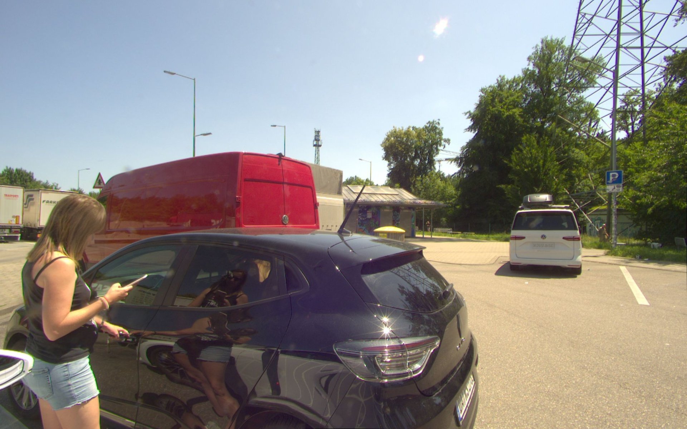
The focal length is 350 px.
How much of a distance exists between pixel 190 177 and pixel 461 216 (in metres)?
55.8

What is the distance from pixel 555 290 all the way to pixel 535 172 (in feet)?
89.5

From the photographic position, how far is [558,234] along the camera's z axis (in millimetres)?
9766

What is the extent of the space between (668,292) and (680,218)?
75.6 feet

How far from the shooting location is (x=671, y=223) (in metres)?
24.5

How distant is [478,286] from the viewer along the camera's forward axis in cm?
844

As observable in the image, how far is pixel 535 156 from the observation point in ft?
103

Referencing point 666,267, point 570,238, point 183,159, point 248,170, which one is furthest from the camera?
point 666,267

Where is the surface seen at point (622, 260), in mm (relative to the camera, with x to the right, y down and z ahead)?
(10839, 1488, 13699)

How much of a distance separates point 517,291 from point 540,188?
2613cm

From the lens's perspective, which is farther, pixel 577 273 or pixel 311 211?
pixel 577 273

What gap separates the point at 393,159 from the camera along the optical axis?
62.8m

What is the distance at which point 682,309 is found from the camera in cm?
606

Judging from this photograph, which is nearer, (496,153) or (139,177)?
(139,177)

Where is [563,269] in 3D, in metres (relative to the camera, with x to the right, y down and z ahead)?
(7.18, 1.52, 11.50)

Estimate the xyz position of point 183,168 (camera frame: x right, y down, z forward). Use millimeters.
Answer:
(-2628, -828, 5753)

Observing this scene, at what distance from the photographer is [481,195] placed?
51.4 metres

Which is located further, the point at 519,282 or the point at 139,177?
the point at 519,282

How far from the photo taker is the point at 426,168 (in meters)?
62.0

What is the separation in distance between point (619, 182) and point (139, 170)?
18433mm

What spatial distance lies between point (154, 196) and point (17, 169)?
85.8m

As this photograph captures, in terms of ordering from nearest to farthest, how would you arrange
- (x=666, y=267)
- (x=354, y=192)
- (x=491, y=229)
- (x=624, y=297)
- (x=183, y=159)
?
(x=183, y=159) → (x=624, y=297) → (x=666, y=267) → (x=354, y=192) → (x=491, y=229)

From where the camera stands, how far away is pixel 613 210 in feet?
115
